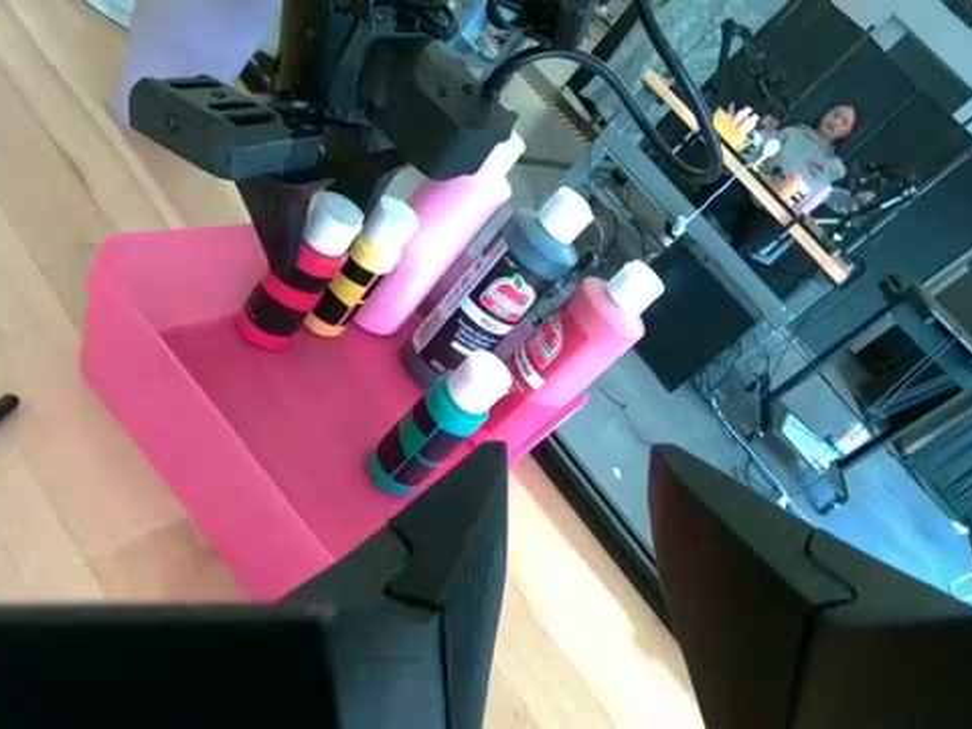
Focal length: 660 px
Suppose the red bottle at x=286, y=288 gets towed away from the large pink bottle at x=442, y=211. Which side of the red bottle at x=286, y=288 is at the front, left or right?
left
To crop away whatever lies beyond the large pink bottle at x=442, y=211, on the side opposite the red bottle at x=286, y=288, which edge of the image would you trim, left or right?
right
